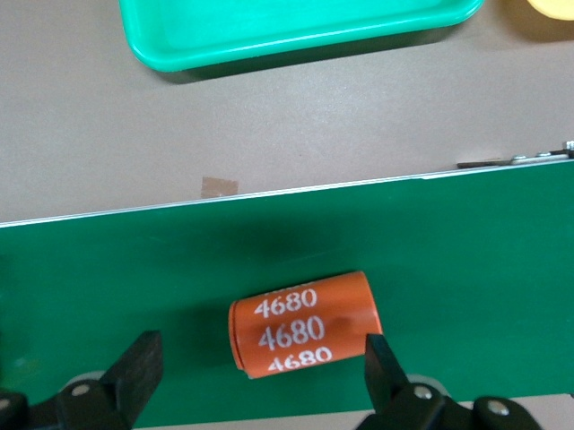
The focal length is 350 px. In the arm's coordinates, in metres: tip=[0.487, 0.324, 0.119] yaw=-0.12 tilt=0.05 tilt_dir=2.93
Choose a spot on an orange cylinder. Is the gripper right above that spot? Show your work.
Orange cylinder: at (316, 322)
Where the gripper would land: (271, 320)
Offset right in the picture: about 0.024 m
Offset up in the picture: about -0.001 m
Picture right, in the arm's axes = (cos(yaw), sin(yaw)) = (cos(-0.12), sin(-0.12)) = (0.993, -0.120)
Picture up, in the arm's axes = (-sin(yaw), cos(yaw)) = (0.120, 0.993)
Move = offset right * picture right + offset up * picture up = 0.024 * (0.993, -0.120) + (-0.001) * (0.120, 0.993) = (0.024, -0.004) m
Target = tip + move = (0.487, 0.324) + (0.024, -0.004) = (0.511, 0.320) m
Distance to move = sqrt(0.024^2 + (-0.004)^2) = 0.024 m
Lined up (within 0.02 m)? 0.024 >= 0.02, so no
